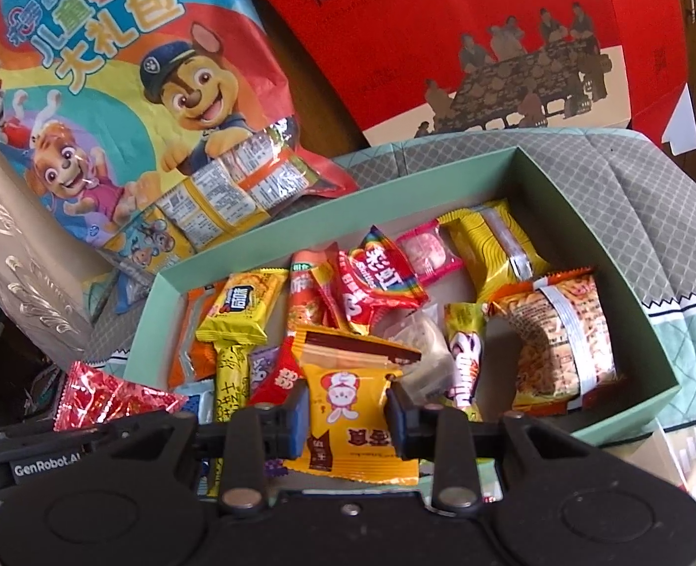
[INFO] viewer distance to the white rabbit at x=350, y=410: 133 mm
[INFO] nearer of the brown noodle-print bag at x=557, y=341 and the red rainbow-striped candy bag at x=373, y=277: the brown noodle-print bag
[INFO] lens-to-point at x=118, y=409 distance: 187 mm
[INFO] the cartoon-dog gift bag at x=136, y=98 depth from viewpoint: 328 mm
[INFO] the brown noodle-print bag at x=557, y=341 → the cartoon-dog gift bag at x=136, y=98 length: 451 mm
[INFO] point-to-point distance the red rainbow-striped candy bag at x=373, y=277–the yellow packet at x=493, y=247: 94 mm
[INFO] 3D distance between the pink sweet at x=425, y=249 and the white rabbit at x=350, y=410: 188 mm
